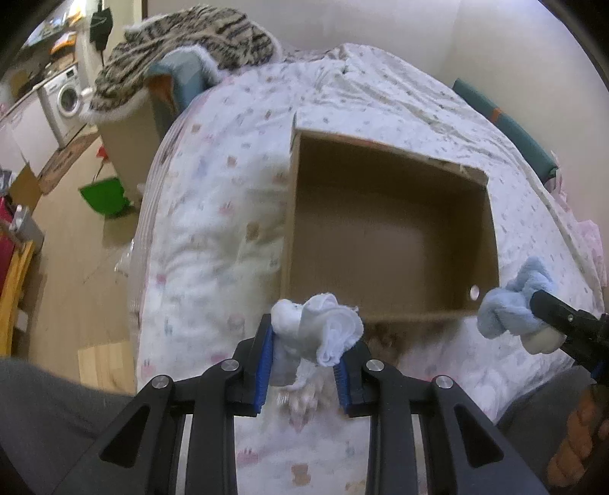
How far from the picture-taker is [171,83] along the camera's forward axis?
12.14 inches

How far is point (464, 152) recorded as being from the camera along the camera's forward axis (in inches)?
24.19

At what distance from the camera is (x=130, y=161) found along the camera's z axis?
629 millimetres

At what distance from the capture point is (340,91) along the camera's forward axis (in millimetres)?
704

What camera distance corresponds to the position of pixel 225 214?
1.058 feet

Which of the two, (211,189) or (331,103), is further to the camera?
(331,103)

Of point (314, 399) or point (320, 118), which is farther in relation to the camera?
point (320, 118)

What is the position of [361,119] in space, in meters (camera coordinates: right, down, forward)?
(0.175, -0.407, 0.582)

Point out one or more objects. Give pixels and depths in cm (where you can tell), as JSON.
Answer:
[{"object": "washer", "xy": [67, 100]}, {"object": "green bin", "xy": [104, 196], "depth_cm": 74.2}]

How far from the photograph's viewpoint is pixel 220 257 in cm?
30.2

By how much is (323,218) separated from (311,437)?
275 mm

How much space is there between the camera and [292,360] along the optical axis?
104mm

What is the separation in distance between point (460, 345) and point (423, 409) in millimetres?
287

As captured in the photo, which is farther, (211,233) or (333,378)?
(211,233)

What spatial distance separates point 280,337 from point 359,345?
3.5 cm

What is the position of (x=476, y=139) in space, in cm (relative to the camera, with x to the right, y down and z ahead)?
(73.3, -50.1, 68.1)

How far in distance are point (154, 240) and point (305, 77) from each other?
821 mm

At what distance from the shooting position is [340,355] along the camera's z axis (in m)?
0.085
